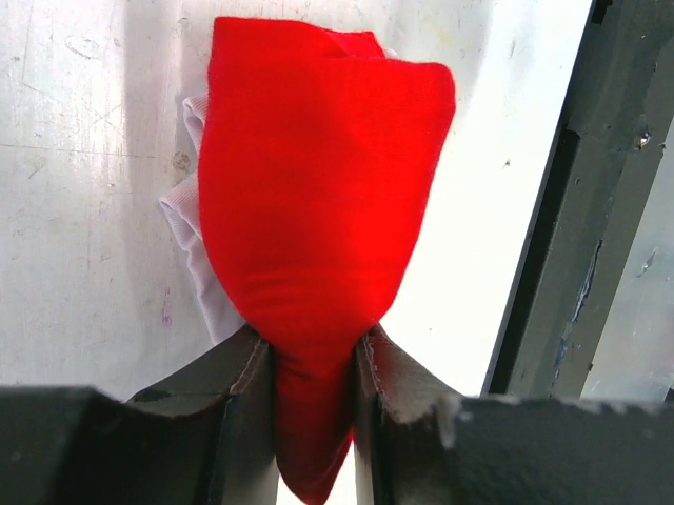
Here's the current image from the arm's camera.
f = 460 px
range offset the point at 592,71 behind the point at 295,367 = 13.9 cm
more remote of the point at 671,384 and the point at 350,357 = the point at 671,384
depth reading for the point at 193,366 = 8.8 cm
distance from camera to the point at 31,245 = 10.3 cm
the point at 142,307 distance to camera = 12.4 cm
